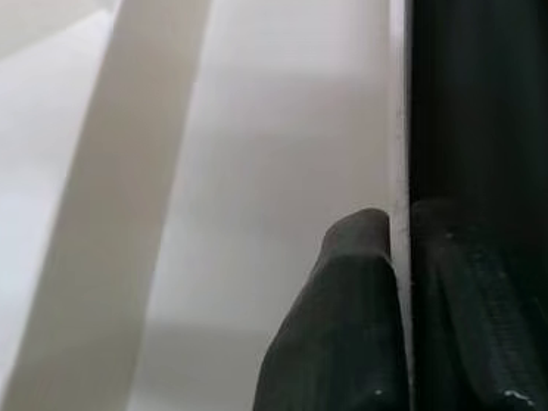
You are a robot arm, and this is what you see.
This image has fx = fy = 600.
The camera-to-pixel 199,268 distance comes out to 0.146 metres.
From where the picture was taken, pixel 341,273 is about 0.071 metres away.
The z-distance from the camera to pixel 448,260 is 0.071 metres.
